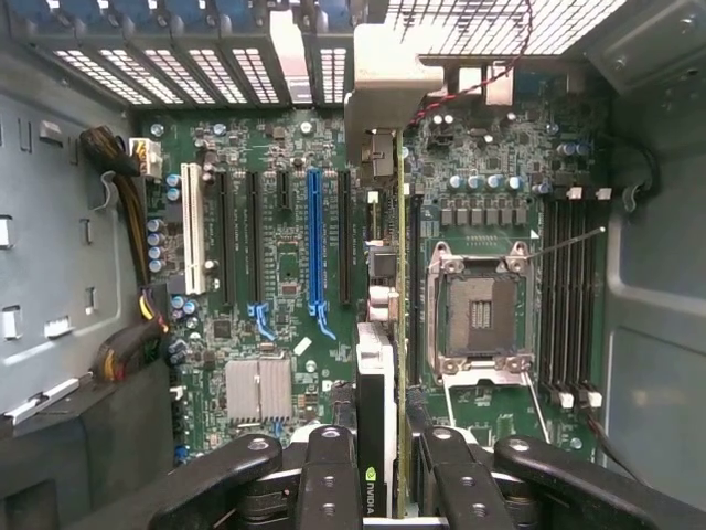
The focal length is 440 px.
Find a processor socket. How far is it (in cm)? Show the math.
Position in the image: (480, 316)
Edges: (479, 256), (479, 383)
Size in pixels = 383 - 256 = 127 px
Actual size ~ 8.9 cm
Depth = focal length * actual size / size in pixels = 440 * 8.9 / 127 = 30.8 cm
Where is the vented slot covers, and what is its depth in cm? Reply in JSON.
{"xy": [166, 71], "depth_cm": 22.2}
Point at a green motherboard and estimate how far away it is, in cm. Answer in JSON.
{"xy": [277, 276], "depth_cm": 30.2}
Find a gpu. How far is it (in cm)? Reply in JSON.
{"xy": [375, 385], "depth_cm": 12.5}
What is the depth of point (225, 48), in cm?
19.5
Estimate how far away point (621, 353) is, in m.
0.30
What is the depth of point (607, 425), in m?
0.31
